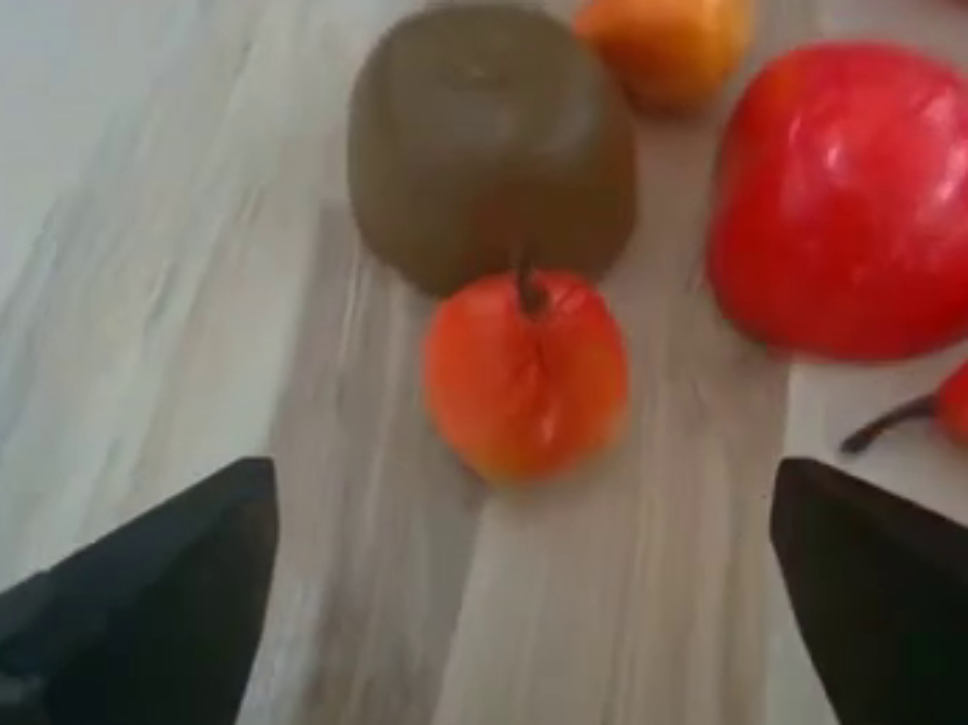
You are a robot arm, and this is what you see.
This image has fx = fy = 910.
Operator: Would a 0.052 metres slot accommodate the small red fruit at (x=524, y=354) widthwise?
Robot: yes
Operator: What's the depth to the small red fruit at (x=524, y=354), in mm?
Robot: 123 millimetres
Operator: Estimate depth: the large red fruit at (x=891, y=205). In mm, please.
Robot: 133 millimetres
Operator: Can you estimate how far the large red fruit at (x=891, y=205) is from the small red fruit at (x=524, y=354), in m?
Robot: 0.06 metres
